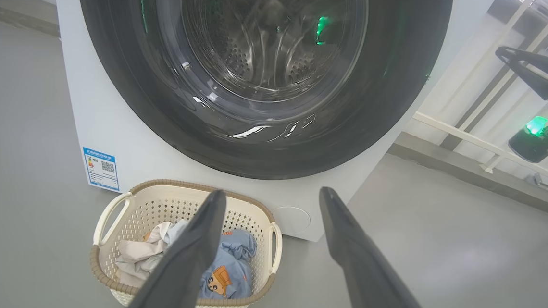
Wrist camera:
### Judge whether the spot at pixel (177,159) lies more than 0.9 meters away from the camera.
No

### What's the z-distance of the washing machine door seen at (157,104) from the camera?
0.378 meters

### Depth reading at the spot at pixel (307,4)?
0.338 meters

### distance camera the spot at pixel (360,24)
0.314 meters

